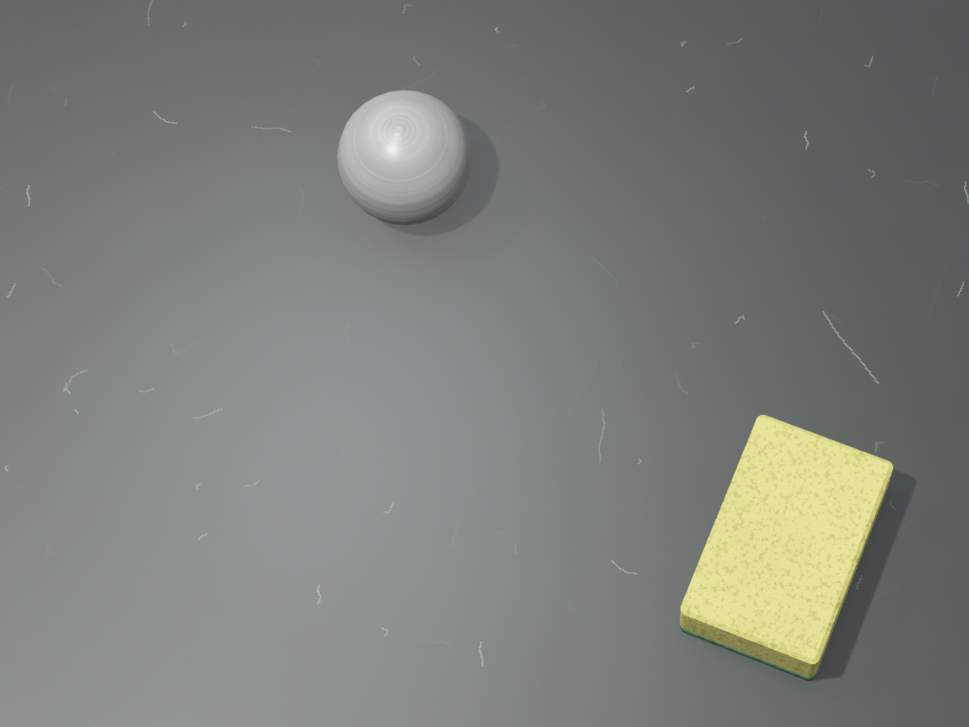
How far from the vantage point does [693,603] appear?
127.6cm

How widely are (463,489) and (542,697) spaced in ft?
0.362

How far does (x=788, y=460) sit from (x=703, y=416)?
0.065m

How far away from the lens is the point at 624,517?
4.367 feet

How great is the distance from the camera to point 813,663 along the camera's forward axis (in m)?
1.265

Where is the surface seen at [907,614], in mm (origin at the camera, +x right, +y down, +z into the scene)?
(201, 119, 1307)

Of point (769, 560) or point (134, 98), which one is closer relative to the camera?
point (769, 560)

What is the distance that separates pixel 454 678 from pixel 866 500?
8.38 inches

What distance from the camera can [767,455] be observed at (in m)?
1.297

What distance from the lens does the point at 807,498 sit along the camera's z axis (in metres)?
1.289

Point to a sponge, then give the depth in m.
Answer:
(785, 547), 1.282 m

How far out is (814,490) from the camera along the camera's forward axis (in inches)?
50.79

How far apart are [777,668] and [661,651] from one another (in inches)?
2.17

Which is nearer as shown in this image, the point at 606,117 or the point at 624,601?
the point at 624,601

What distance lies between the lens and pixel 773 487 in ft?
4.238

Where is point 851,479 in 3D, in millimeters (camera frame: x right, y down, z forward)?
(172, 54, 1291)

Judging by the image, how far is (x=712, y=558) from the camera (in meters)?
1.282
